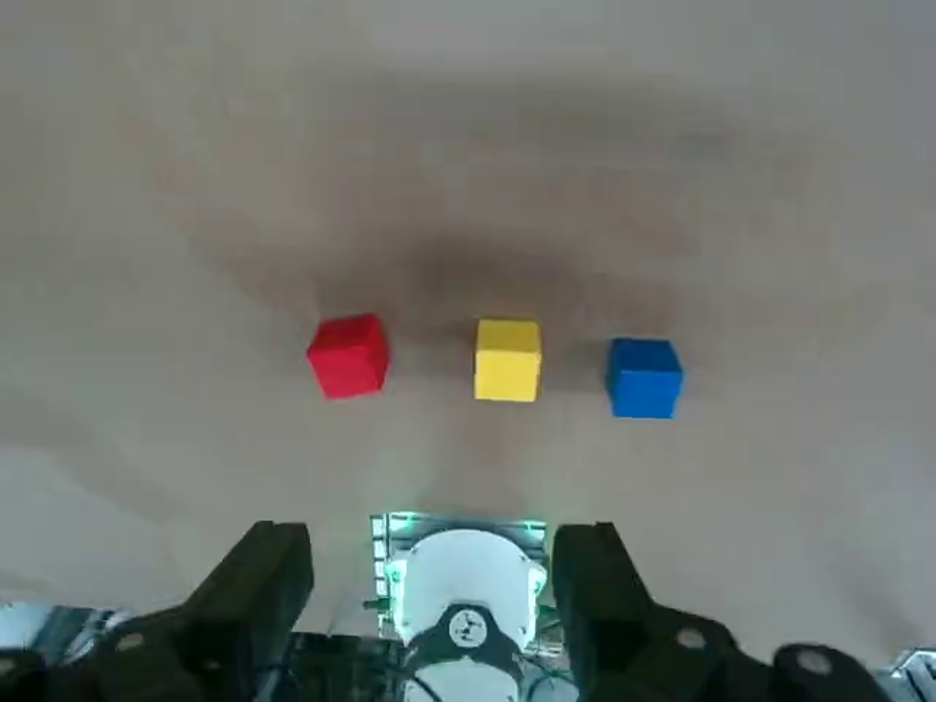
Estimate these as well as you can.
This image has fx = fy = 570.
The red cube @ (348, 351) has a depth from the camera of 43.6 centimeters.
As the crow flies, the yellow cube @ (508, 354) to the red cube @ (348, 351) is 12.3 centimeters.
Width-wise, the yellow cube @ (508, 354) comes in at 5.0 centimeters.
